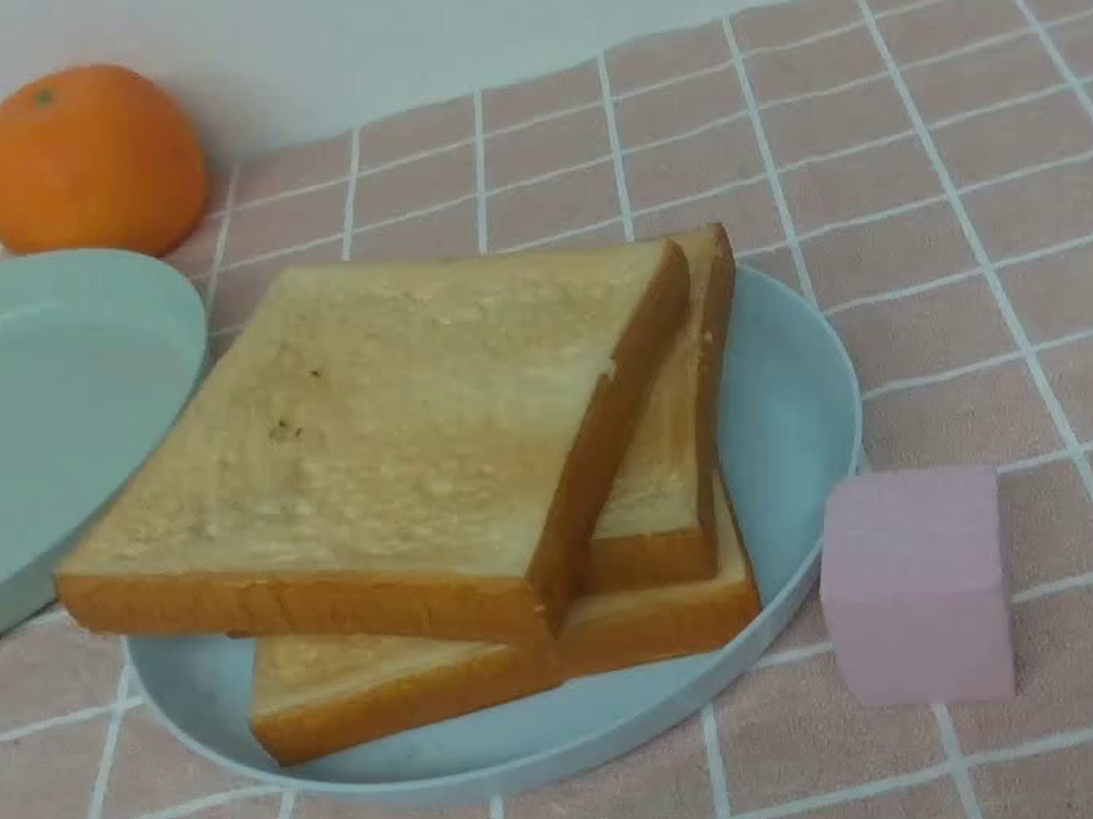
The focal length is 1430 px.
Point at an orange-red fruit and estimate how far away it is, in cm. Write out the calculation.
Position in the image: (86, 155)
Opposite edges: (86, 246), (89, 66)
Apparent size = √((89 − 86)² + (246 − 66)²) = 180 px
Real size ≈ 6.3 cm
Depth = focal length × real size ÷ apparent size = 1430 × 6.3 ÷ 180 = 50.0 cm
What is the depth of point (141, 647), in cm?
33.7
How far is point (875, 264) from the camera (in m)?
0.408
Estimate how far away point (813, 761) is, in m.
0.293
